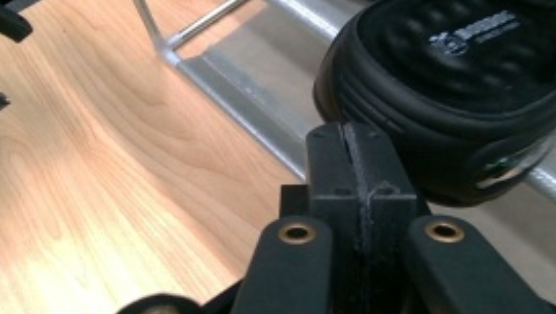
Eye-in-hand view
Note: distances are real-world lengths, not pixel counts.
Question: Checking: how far is the spot at x=462, y=40 from the spot at x=167, y=17? Reply in plain English.
Answer: 16.3 inches

Question: Tell me the distance from the camera to the spot at x=111, y=288. Reply in plain English.
Answer: Its depth is about 13.3 inches.

Question: Which has more distance from the camera: the spot at x=167, y=17 or the spot at x=87, y=230? Reply in plain English.
Answer: The spot at x=167, y=17, it's more distant.

Question: What's the camera depth reading for the spot at x=507, y=290? Reply in plain English.
Answer: About 2.2 inches.

Question: Distance, the spot at x=507, y=290 to the spot at x=87, y=230? Reply in plain English.
Answer: Estimated: 14.0 inches.

Question: Which one is more in the foreground, the spot at x=210, y=230 or the spot at x=462, y=40? Reply in plain English.
Answer: It looks like the spot at x=462, y=40 is nearer.

